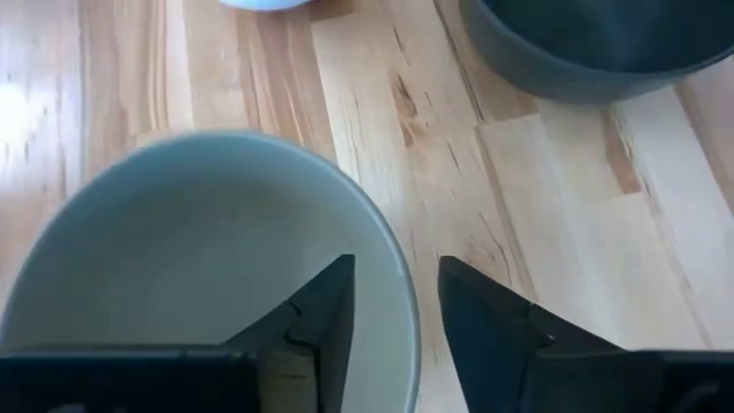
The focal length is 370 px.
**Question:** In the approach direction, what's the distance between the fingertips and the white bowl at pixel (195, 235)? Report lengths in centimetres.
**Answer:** 4.2 centimetres.

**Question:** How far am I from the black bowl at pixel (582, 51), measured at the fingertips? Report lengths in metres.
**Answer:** 0.217 metres.

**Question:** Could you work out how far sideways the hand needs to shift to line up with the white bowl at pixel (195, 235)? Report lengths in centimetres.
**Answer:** Left: 8.2 centimetres.

